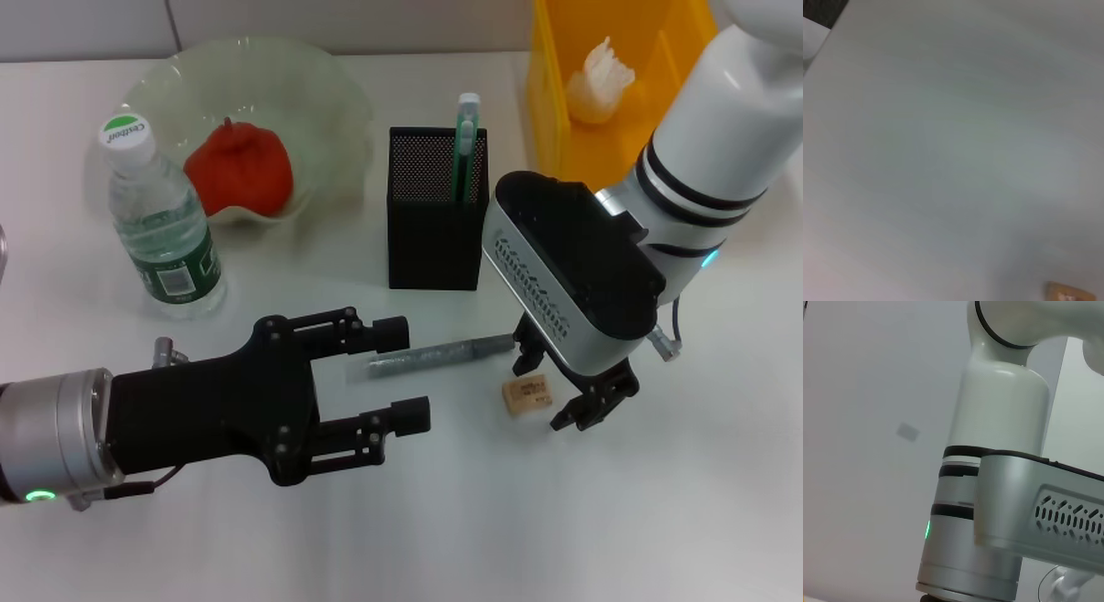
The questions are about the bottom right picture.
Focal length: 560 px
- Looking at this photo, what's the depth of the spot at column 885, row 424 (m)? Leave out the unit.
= 0.834
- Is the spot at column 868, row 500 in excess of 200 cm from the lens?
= No
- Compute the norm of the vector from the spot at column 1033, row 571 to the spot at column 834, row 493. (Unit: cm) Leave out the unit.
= 172.6
